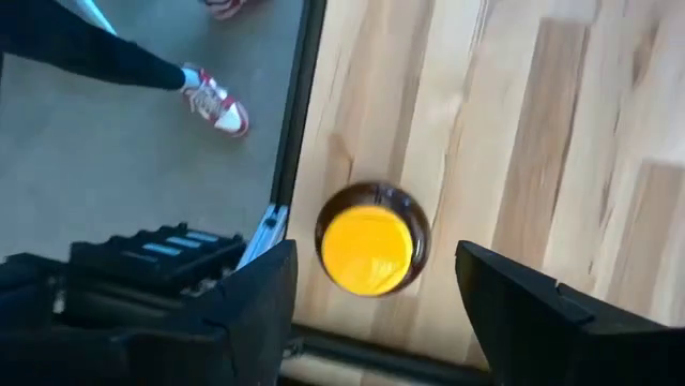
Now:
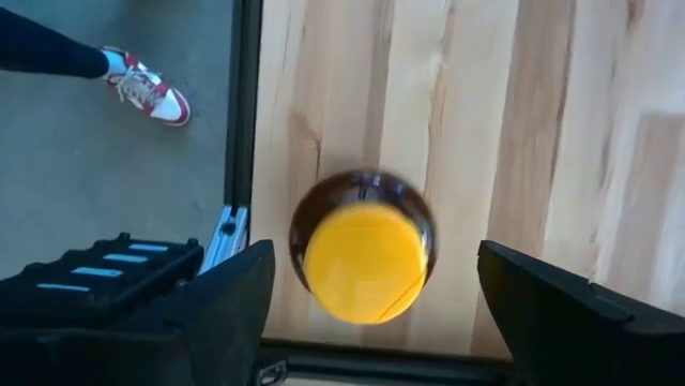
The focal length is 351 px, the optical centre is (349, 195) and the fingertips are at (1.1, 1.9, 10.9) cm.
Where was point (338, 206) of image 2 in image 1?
[351, 205]
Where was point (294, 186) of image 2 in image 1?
[327, 193]
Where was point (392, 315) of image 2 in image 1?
[382, 290]
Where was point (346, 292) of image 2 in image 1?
[349, 267]
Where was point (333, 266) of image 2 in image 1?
[342, 247]
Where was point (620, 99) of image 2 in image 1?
[622, 146]
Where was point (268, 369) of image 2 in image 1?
[288, 344]
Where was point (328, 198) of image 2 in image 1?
[348, 201]
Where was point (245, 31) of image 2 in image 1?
[303, 65]
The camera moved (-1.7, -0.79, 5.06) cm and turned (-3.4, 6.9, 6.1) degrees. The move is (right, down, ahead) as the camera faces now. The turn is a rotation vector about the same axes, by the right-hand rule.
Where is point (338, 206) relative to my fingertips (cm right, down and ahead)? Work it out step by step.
In image 1: (351, 205)
Lens distortion: small
Without the rotation = (351, 205) rotated by (3.4, -6.9, -6.1) degrees = (309, 186)
Parallax in x = 309 − 338 = -29 px
Pixels from centre = 309 − 349 = -40 px
Depth = (focal length × move right − pixels from centre × move ahead) ÷ parallax = (351 × (-1.7) − (-40) × 5.06) ÷ (-29) = (-596.7 − (-202.4)) ÷ (-29) = -394.3 ÷ (-29) = 13.6 cm
Right of the camera = (x − centre x) × depth ÷ focal length = (338 − 349) × 13.6 ÷ 351 = -0.4 cm
Down from the camera = (y − centre y) × depth ÷ focal length = (206 − 195) × 13.6 ÷ 351 = 0.4 cm
Offset = (right, down, depth) − fingertips = (-0.4, 0.4, 13.6) − (1.1, 1.9, 10.9) = (-1.5, -1.5, 2.7) cm
Between the fingers? no
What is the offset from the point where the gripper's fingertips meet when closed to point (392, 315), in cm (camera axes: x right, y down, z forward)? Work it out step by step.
In image 1: (382, 290)
Lens distortion: small
Without the rotation = (382, 290) rotated by (3.4, -6.9, -6.1) degrees = (348, 266)
Parallax in y = 266 − 315 = -49 px
Pixels from centre = 266 − 195 = 71 px
Depth = (focal length × move down − pixels from centre × move ahead) ÷ parallax = (351 × (-0.79) − 71 × 5.06) ÷ (-49) = (-277.29 − 359.26) ÷ (-49) = -636.55 ÷ (-49) = 13.0 cm
Right of the camera = (x − centre x) × depth ÷ focal length = (392 − 349) × 13.0 ÷ 351 = 1.6 cm
Down from the camera = (y − centre y) × depth ÷ focal length = (315 − 195) × 13.0 ÷ 351 = 4.4 cm
Offset = (right, down, depth) − fingertips = (1.6, 4.4, 13.0) − (1.1, 1.9, 10.9) = (0.5, 2.5, 2.1) cm
Between the fingers? no
